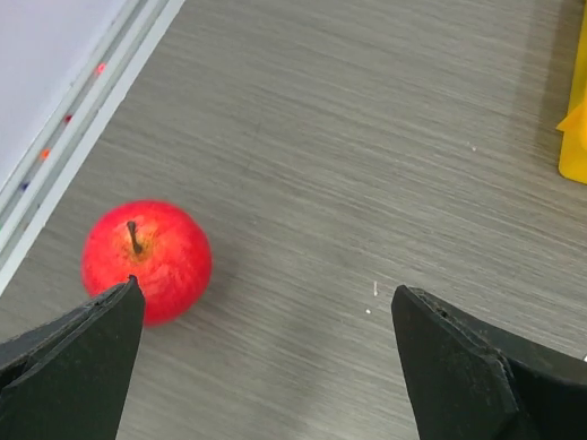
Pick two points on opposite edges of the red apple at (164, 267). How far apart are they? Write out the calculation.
Real span ≈ 7.3 cm
Edges: (93, 229), (205, 289)
Span in pixels = √((205 - 93)² + (289 - 229)²) = 127 px
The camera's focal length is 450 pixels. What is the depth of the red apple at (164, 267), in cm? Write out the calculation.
Distance from the camera = focal length · real span / span in pixels = 450 · 7.3 / 127 = 25.9 cm
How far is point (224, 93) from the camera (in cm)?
36.8
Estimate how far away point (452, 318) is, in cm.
10.9
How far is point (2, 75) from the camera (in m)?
0.325
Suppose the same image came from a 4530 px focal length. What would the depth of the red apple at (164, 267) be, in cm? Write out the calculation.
Distance from the camera = focal length · real span / span in pixels = 4530 · 7.3 / 127 = 260.4 cm
